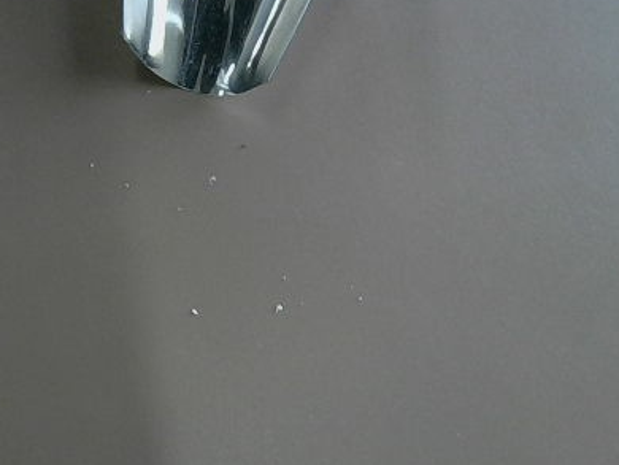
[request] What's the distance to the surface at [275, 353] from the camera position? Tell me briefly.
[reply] The range from the camera to the surface at [275, 353] is 34.4 centimeters.
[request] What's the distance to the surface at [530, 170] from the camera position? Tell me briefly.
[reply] The range from the camera to the surface at [530, 170] is 34.5 centimeters.
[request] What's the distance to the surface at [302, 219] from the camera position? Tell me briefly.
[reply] The range from the camera to the surface at [302, 219] is 33.9 centimeters.
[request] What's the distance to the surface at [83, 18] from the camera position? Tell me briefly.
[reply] The range from the camera to the surface at [83, 18] is 32.4 centimeters.
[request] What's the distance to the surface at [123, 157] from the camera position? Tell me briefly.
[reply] The range from the camera to the surface at [123, 157] is 33.0 centimeters.
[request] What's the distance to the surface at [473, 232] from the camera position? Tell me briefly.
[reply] The range from the camera to the surface at [473, 232] is 34.6 centimeters.
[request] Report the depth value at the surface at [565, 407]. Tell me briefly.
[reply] In this image, the depth of the surface at [565, 407] is roughly 35.6 centimeters.
